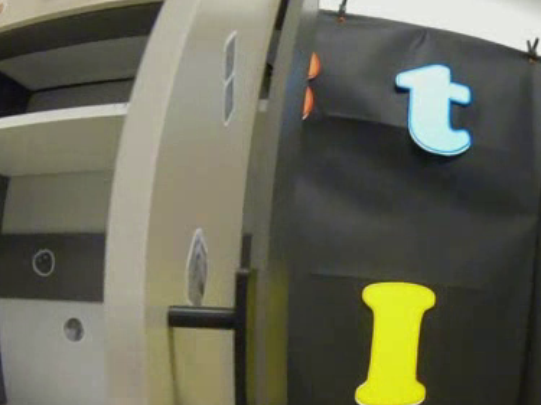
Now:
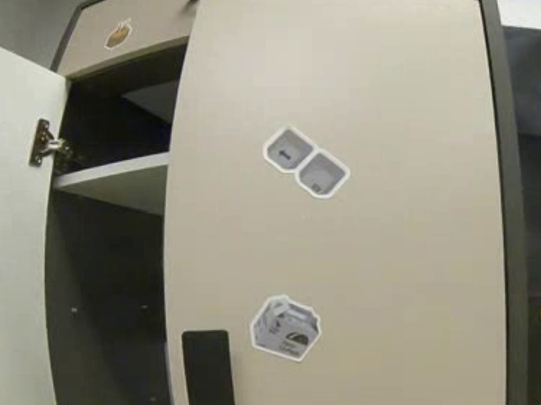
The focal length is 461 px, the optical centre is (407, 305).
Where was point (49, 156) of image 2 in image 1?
out of view
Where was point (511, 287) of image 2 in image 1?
[252, 246]
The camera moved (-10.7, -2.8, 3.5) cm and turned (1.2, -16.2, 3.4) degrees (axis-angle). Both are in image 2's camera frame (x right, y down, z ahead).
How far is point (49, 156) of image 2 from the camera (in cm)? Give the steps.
In image 1: out of view, so can't triangulate
Depth by eye ≈ 37.2 cm
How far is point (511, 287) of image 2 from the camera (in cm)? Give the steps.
In image 1: (252, 246)
Lens distortion: too large to triangulate
Depth by eye ≈ 35.7 cm
